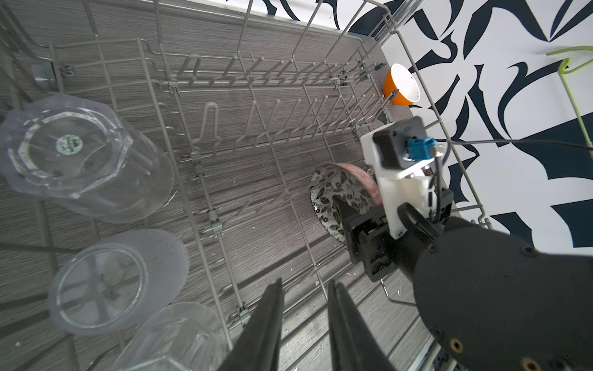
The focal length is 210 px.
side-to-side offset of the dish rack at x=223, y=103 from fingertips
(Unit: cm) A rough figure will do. left: 13cm
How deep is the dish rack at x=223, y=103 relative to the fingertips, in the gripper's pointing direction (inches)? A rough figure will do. 12in
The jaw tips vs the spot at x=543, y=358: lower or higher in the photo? higher
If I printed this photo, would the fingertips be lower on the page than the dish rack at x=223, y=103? yes
